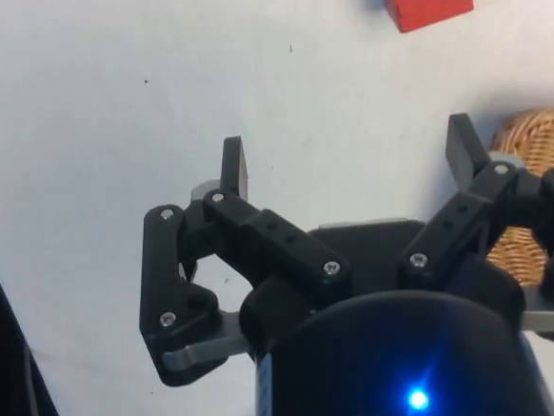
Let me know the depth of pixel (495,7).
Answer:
About 42.9 centimetres.
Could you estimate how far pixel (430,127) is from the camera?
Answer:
Approximately 48.8 centimetres.
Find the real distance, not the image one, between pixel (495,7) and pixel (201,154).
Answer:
Just about 25.4 centimetres.
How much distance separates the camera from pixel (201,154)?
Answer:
The depth is 49.5 centimetres.
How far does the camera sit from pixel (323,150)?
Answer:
Pixel (323,150) sits about 49.8 centimetres away.
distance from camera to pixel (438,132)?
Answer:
The depth is 49.2 centimetres.
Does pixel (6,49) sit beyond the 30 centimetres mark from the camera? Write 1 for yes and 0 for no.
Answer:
1
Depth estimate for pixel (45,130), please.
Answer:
Somewhere near 47.6 centimetres.
